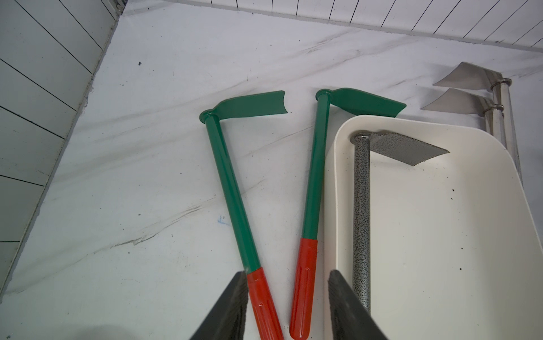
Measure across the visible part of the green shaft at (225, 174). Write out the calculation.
Physical size ≈ 22.1 cm
Edge pixels: (209, 114), (253, 271)
Size in pixels = √((253 − 209)² + (271 − 114)²) = 163 px
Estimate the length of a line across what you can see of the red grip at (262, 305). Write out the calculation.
Physical size ≈ 2.5 cm
Edge pixels: (252, 308), (273, 303)
Size in pixels = √((273 − 252)² + (308 − 303)²) = 22 px
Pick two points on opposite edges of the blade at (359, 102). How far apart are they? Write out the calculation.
Physical size ≈ 10.7 cm
Edge pixels: (332, 95), (397, 114)
Size in pixels = √((397 − 332)² + (114 − 95)²) = 68 px
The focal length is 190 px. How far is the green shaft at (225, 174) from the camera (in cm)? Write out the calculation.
Distance = focal length × physical size ÷ size in pixels = 190 × 22.1 ÷ 163 = 25.8 cm
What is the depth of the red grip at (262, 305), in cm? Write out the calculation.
Distance = focal length × physical size ÷ size in pixels = 190 × 2.5 ÷ 22 = 21.6 cm
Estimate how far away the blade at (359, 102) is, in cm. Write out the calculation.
Distance = focal length × physical size ÷ size in pixels = 190 × 10.7 ÷ 68 = 29.9 cm
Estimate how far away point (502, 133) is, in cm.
33.8
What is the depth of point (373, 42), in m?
0.407
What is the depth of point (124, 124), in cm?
30.0
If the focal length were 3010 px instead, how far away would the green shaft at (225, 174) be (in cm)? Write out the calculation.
Distance = focal length × physical size ÷ size in pixels = 3010 × 22.1 ÷ 163 = 408.1 cm
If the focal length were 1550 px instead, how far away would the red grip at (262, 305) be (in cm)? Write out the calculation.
Distance = focal length × physical size ÷ size in pixels = 1550 × 2.5 ÷ 22 = 176.1 cm
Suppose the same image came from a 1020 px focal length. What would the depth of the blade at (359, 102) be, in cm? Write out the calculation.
Distance = focal length × physical size ÷ size in pixels = 1020 × 10.7 ÷ 68 = 160.5 cm
